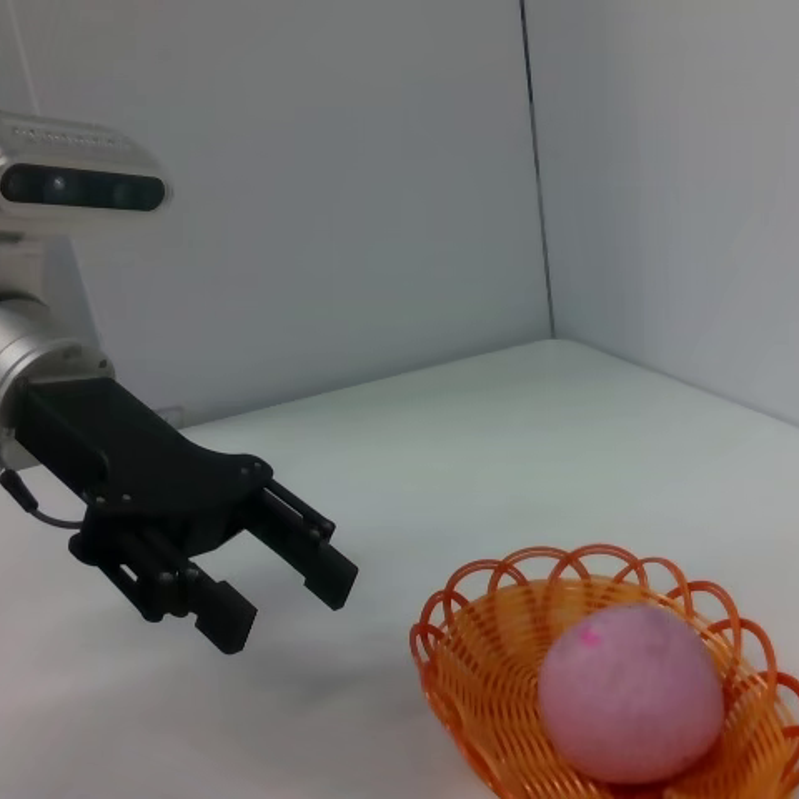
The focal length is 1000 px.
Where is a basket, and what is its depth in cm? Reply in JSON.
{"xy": [480, 648], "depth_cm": 43.5}
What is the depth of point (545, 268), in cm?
93.2
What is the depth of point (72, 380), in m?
0.422
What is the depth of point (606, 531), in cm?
56.2
